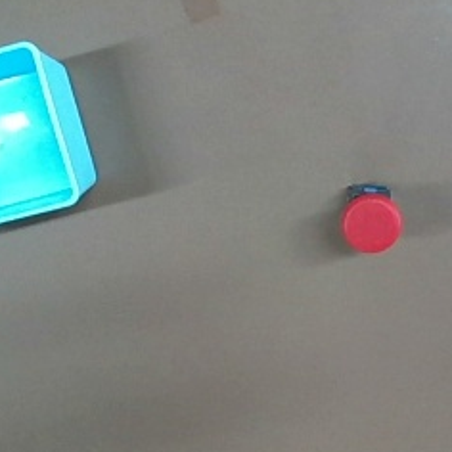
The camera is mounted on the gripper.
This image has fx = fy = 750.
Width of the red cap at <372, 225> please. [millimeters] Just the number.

38

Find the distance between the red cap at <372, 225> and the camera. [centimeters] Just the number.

48.1

